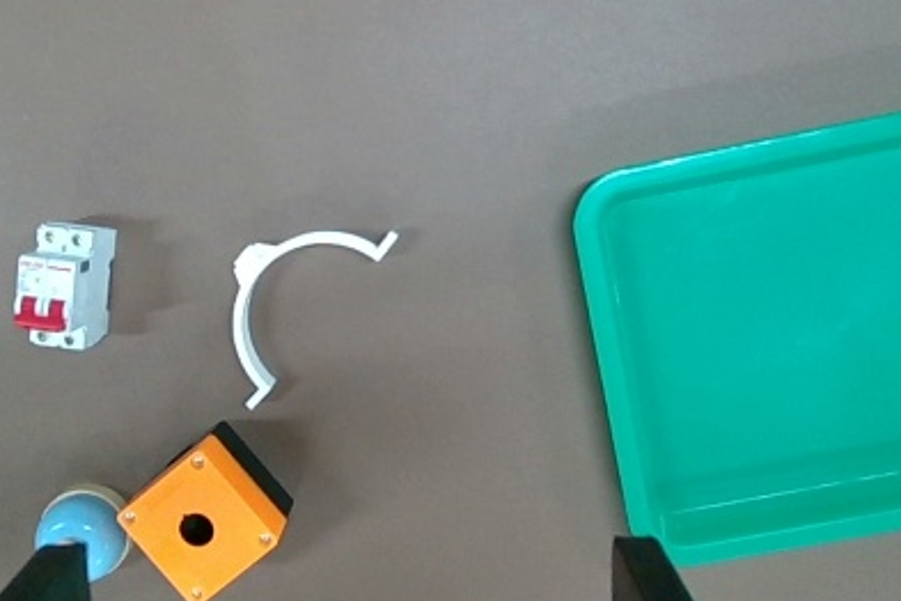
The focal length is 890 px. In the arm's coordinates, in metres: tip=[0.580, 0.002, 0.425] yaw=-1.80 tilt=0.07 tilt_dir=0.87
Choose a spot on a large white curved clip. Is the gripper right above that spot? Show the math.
Large white curved clip: pixel (255, 258)
Going straight down, the gripper lands at: (432, 269)
Offset right in the image ≈ -0.115 m
Offset up in the image ≈ 0.010 m
Image right, in the arm's axes = (cos(yaw), sin(yaw)) = (cos(-1.80), sin(-1.80)) = (-0.227, -0.974)
Image up, in the arm's axes = (-sin(yaw), cos(yaw)) = (0.974, -0.227)
Move = offset right * image right + offset up * image up = -0.115 * (-0.227, -0.974) + 0.010 * (0.974, -0.227) = (0.036, 0.110) m
New position = tip + move = (0.580, 0.002) + (0.036, 0.110) = (0.616, 0.112) m
Length of the move = sqrt(0.036^2 + 0.110^2) = 0.116 m
Lined up (within 0.02 m)? 0.116 >= 0.02, so no
